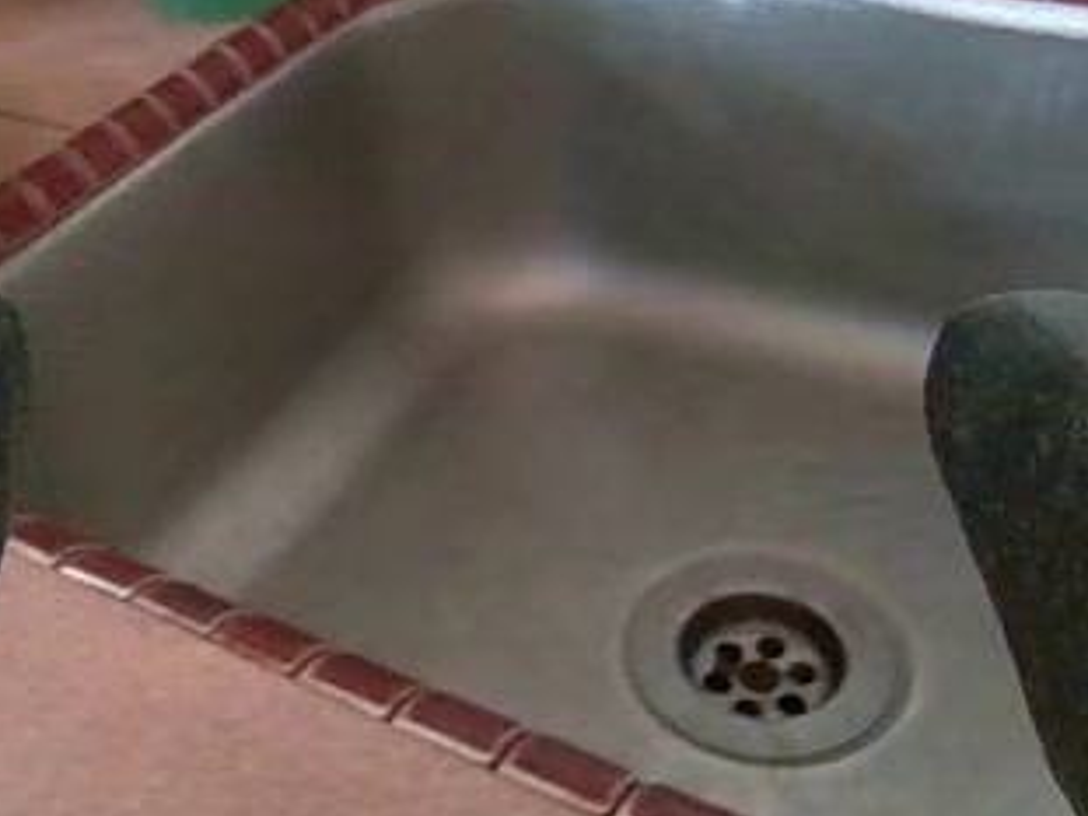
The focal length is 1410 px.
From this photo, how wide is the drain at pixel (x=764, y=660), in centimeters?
My estimate is 8.3 cm.
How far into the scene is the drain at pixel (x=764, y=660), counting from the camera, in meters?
About 0.439 m from the camera.
